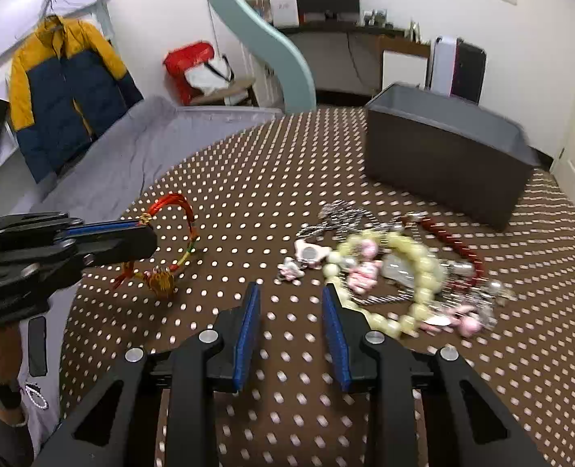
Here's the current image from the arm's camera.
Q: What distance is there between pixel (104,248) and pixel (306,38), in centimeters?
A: 235.0 cm
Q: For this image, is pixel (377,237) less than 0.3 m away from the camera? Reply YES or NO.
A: YES
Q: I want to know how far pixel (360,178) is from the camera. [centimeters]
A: 21.9 cm
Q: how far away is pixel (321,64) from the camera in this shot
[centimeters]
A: 185.0 cm
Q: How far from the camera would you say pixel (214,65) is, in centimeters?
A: 129.6 cm
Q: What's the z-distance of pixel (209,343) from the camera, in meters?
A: 0.076 m
